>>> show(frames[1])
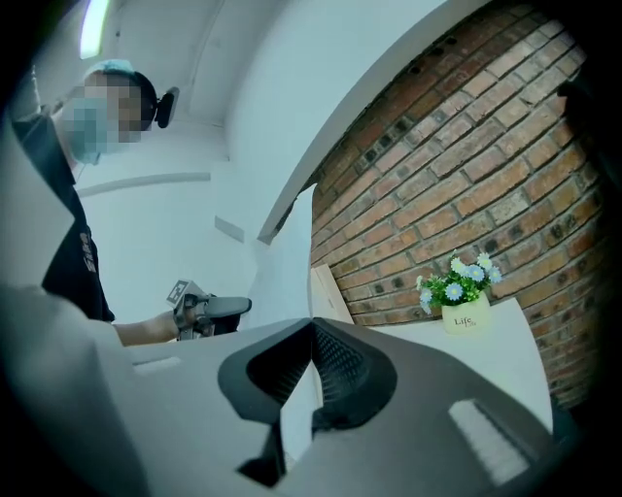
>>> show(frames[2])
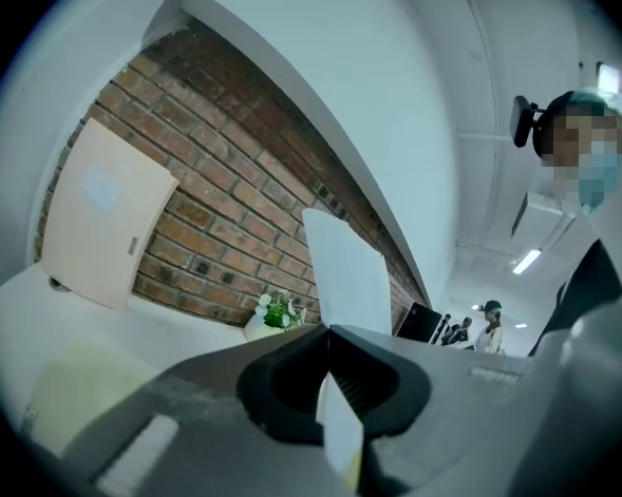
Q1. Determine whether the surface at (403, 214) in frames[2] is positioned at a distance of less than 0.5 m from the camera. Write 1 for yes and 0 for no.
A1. 0

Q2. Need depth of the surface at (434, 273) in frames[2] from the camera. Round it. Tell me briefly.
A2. Looks like 1.59 m.

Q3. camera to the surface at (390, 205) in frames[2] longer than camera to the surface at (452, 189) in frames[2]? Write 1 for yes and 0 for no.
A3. 0

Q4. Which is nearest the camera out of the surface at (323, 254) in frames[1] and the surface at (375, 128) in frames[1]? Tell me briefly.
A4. Closer: the surface at (375, 128) in frames[1]

